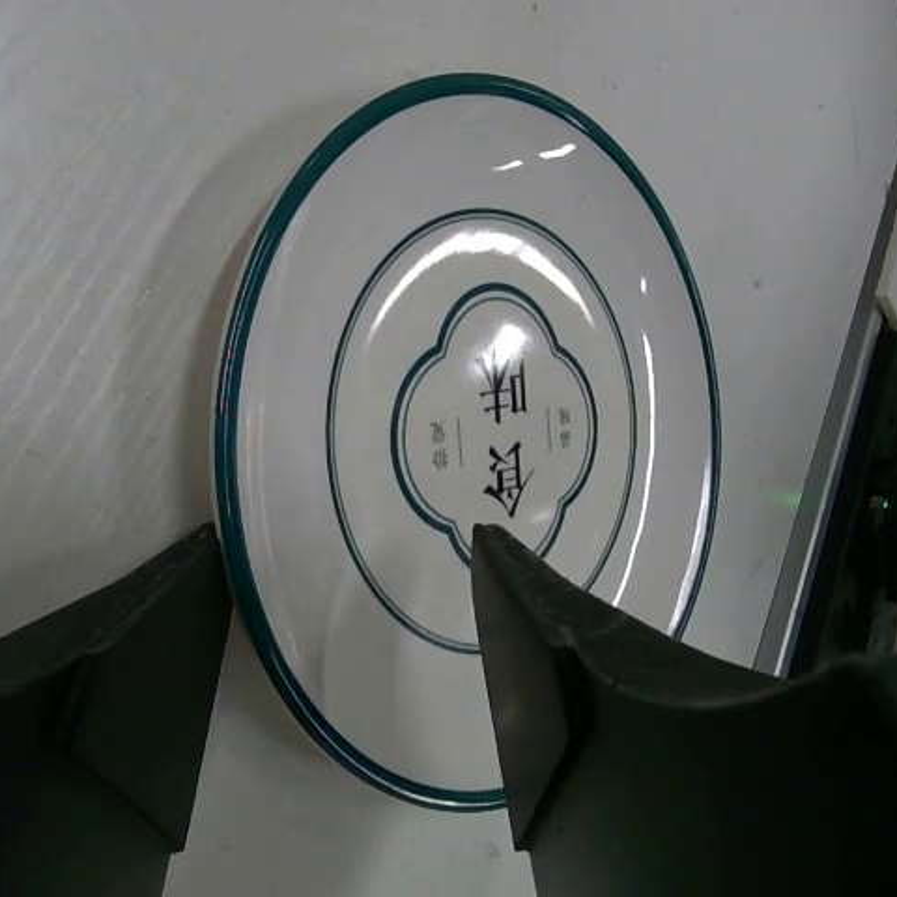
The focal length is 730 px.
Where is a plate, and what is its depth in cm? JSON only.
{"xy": [468, 341], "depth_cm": 18.5}
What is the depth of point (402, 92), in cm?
16.2
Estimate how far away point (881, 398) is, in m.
0.344
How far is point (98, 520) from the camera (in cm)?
13.3
